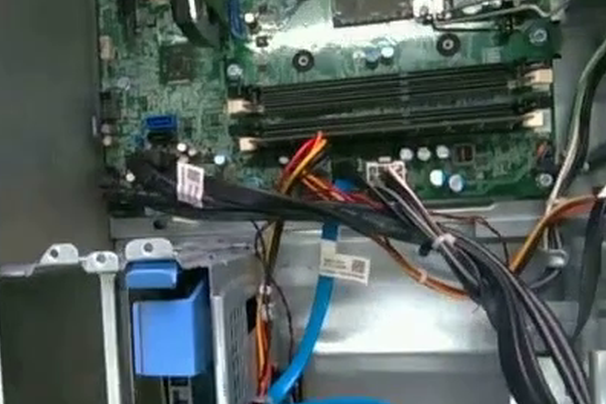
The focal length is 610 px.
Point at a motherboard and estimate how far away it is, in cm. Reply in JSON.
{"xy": [369, 8], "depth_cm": 32.0}
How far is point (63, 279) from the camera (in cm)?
31.0
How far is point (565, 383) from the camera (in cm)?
22.1
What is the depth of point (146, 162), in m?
0.30
